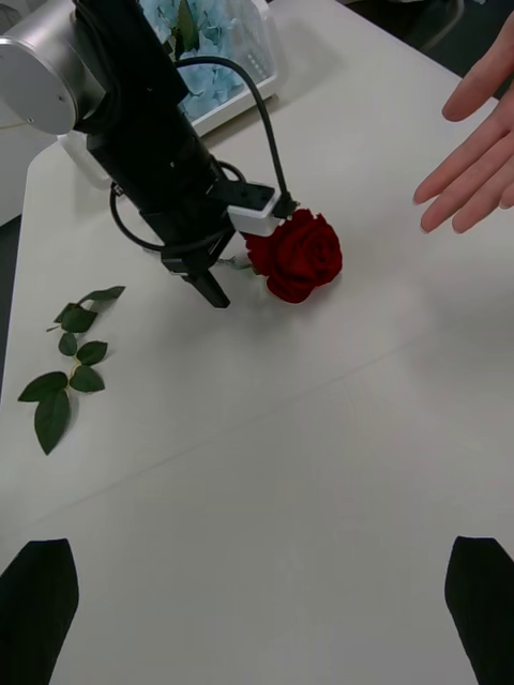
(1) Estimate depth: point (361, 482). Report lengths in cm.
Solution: Approximately 33.1 cm.
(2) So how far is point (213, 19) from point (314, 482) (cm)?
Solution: Approximately 71.2 cm.
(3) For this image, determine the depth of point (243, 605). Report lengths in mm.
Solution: Approximately 320 mm.
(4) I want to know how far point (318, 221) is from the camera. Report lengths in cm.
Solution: Approximately 41.2 cm.
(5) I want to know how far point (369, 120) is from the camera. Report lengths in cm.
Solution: Approximately 55.6 cm.
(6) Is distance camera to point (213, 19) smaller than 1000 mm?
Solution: Yes.
